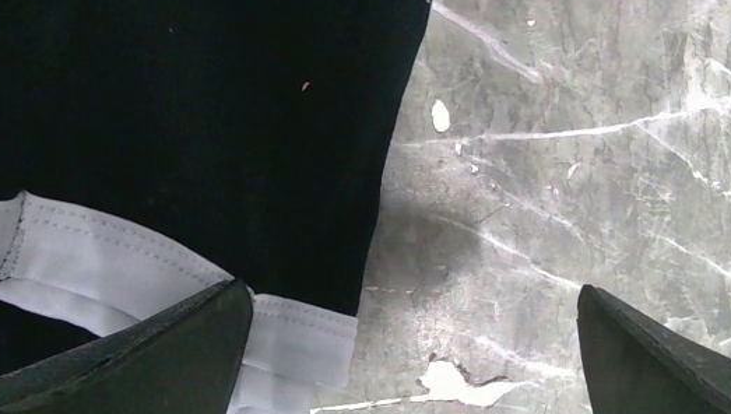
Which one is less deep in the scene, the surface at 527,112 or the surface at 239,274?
surface at 239,274
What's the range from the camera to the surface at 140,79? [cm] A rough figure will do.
14
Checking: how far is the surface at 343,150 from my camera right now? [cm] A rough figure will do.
15
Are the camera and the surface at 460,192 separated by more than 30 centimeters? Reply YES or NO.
NO
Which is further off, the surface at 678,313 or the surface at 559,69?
surface at 678,313
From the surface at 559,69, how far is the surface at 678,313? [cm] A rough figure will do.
10
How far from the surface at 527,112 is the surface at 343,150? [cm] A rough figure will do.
6
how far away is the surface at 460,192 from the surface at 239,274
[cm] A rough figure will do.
7
